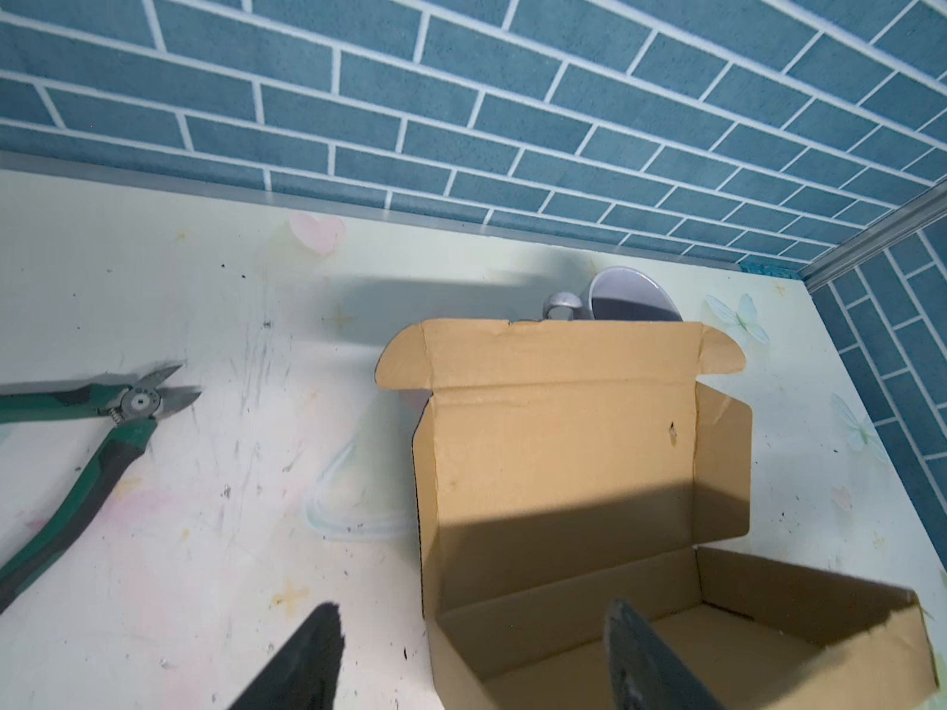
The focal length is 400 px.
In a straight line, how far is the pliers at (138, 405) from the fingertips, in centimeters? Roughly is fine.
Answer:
31 centimeters
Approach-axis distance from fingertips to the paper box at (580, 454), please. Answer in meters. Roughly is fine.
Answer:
0.21 meters
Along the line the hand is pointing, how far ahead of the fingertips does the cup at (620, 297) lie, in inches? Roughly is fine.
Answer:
14 inches
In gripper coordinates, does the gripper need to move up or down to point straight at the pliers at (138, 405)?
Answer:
down
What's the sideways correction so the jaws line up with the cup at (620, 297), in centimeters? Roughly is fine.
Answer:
right by 16 centimeters
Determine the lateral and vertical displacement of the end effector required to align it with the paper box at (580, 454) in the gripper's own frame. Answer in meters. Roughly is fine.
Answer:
right by 0.09 meters, down by 0.11 meters
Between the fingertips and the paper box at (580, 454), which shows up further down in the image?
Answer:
the fingertips
